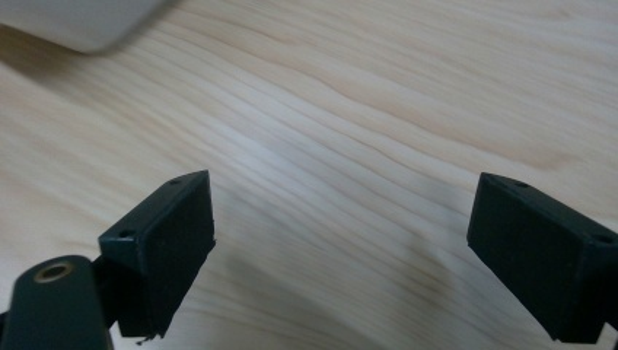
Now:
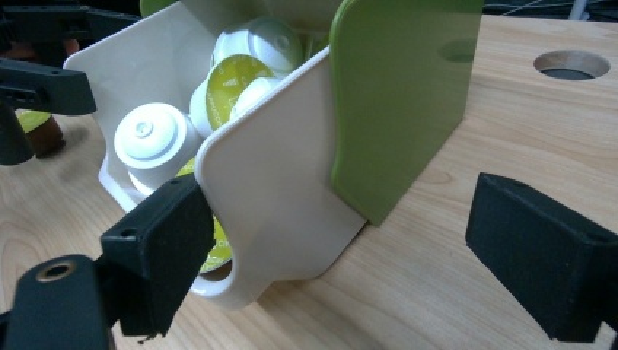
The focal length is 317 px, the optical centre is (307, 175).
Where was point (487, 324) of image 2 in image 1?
[315, 21]
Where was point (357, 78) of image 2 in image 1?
out of view
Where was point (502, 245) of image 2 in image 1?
on the gripper
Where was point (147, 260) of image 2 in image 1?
on the gripper
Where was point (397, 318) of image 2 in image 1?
[240, 25]
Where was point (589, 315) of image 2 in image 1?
on the gripper
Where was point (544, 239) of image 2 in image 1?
on the gripper
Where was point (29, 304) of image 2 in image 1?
on the gripper
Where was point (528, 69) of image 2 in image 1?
out of view
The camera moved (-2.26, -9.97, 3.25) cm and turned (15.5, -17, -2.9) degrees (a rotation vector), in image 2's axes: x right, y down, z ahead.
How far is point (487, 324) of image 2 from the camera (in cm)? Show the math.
Same point in image 1: (315, 21)
Lens distortion: small
Without the rotation = (315, 21) rotated by (-15.5, 17, 2.9) degrees = (414, 115)
Disparity in y = 115 - 324 = -209 px
Pixels from centre = 115 - 175 = -60 px
Depth = (focal length * move down - pixels from centre * move ahead) / disparity = (317 * (-9.97) - (-60) * 3.25) / (-209) = (-3160.49 - (-195)) / (-209) = -2965.49 / (-209) = 14.2 cm
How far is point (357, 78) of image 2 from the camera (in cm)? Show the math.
Same point in image 1: out of view, so can't triangulate
Depth by eye ≈ 11.3 cm
